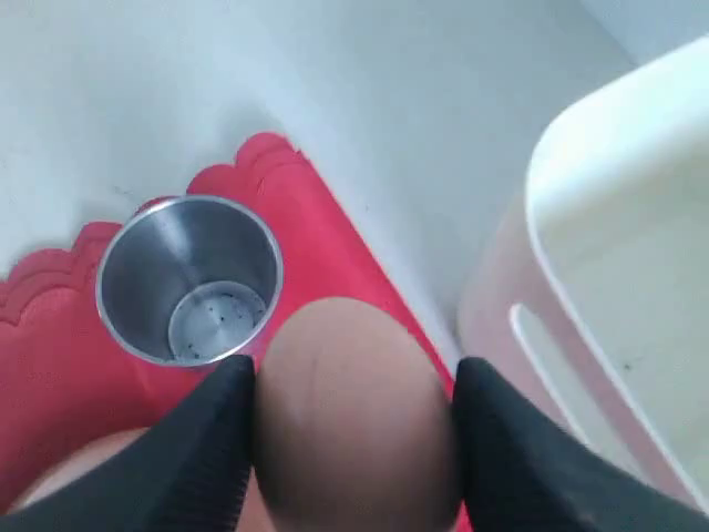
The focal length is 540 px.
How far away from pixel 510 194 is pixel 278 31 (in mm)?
207

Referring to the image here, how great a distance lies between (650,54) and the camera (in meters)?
0.397

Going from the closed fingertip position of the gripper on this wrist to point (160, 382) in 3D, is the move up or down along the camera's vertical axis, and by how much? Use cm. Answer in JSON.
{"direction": "down", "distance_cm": 4.1}

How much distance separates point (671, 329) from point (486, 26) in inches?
9.76

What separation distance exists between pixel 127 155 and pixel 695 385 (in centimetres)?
36.8

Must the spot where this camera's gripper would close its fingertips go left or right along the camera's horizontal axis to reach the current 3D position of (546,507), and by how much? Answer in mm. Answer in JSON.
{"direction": "right", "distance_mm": 22}

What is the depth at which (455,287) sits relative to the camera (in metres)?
0.328

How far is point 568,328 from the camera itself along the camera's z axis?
0.587 feet

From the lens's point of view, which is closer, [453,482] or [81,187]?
[453,482]

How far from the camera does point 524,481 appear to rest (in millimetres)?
76

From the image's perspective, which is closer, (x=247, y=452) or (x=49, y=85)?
(x=247, y=452)

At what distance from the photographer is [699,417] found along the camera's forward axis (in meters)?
0.302

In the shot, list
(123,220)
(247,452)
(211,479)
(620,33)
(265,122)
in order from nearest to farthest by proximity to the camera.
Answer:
(211,479)
(247,452)
(123,220)
(265,122)
(620,33)

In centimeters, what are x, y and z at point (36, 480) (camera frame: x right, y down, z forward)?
(-15.6, 11.6, 27.1)

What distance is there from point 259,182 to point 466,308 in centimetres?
15.0

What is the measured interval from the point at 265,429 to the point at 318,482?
0.052 ft

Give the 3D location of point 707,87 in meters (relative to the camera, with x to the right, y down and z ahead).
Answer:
(0.169, -0.075, 0.262)

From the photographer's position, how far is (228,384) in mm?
100

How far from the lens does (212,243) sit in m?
0.280

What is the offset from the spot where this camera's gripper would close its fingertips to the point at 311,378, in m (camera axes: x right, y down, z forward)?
(-0.009, -0.008, -0.017)

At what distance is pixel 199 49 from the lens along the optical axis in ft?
1.301

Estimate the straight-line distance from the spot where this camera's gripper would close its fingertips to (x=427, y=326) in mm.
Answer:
201

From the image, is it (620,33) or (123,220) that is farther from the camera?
(620,33)

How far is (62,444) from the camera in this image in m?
0.282

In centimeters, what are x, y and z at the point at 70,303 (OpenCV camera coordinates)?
(-15.9, 3.3, 31.1)

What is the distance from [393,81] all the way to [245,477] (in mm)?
331

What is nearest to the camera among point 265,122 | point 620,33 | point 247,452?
point 247,452
